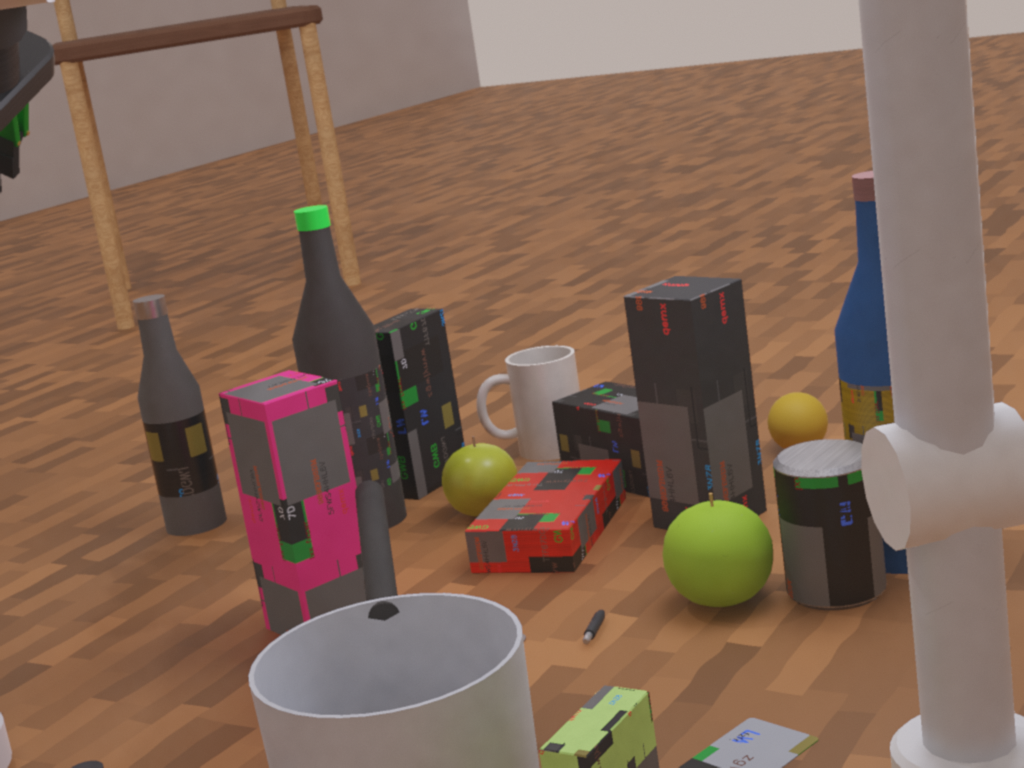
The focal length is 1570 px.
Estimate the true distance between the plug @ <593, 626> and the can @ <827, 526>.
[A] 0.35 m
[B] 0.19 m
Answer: [B]
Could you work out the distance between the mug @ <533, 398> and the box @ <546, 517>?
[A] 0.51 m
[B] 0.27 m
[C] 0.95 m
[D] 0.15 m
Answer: [B]
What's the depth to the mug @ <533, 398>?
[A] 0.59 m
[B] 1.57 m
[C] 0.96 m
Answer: [B]
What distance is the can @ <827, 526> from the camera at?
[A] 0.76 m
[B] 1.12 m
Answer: [B]
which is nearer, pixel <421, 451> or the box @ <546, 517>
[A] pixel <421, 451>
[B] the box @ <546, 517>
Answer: [B]
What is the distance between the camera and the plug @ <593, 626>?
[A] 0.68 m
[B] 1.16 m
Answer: [B]
